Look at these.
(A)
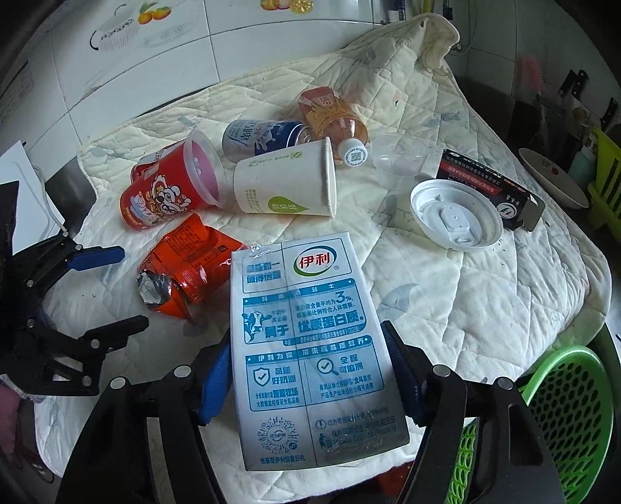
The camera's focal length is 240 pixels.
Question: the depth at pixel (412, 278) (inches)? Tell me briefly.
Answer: The z-distance from the camera to pixel (412, 278) is 6.6in.

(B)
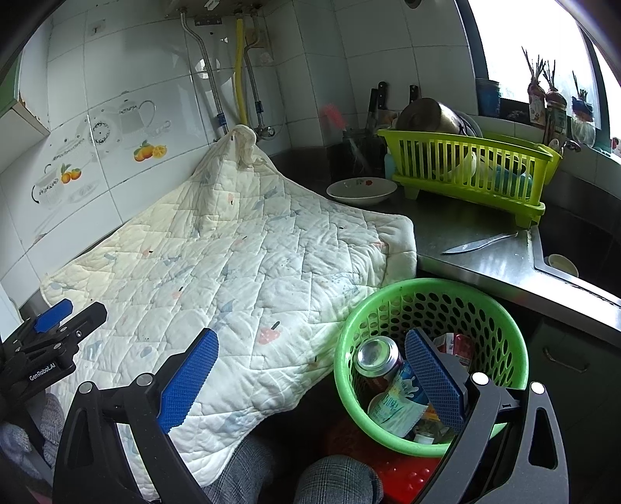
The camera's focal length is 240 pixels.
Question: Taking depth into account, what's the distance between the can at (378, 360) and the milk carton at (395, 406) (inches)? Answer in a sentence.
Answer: The milk carton at (395, 406) lies at a distance from the can at (378, 360) of about 2.7in.

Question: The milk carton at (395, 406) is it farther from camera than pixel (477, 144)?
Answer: no

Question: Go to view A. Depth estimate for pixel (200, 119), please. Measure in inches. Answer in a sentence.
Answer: Relative to the camera, pixel (200, 119) sits at a depth of 13.5in.

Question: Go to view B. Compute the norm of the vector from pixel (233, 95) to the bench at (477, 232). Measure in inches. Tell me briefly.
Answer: From pixel (233, 95) to the bench at (477, 232) it is 30.5in.

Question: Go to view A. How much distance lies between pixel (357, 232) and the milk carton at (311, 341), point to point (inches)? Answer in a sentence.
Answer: The straight-line distance between pixel (357, 232) and the milk carton at (311, 341) is 5.1in.

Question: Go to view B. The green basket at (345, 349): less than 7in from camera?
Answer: no

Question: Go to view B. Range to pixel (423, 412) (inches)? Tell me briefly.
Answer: The distance between the lens and pixel (423, 412) is 9.3in.

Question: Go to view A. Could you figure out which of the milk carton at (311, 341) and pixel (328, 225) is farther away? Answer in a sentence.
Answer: Between the milk carton at (311, 341) and pixel (328, 225), the greater distance from the camera belongs to pixel (328, 225).

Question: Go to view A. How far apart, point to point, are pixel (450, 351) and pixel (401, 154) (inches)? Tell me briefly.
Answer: The distance separating pixel (450, 351) and pixel (401, 154) is roughly 10.5in.

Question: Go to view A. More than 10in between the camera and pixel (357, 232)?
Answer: no

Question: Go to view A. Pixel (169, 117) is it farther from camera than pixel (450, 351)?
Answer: yes

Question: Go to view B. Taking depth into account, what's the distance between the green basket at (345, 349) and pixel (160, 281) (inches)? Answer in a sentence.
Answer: The Euclidean distance from the green basket at (345, 349) to pixel (160, 281) measures 15.3in.

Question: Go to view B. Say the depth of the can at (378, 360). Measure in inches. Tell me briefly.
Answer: From the lens, the can at (378, 360) is about 11.3in away.

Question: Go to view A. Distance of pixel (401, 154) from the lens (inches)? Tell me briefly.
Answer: In camera coordinates, pixel (401, 154) has a depth of 11.4in.

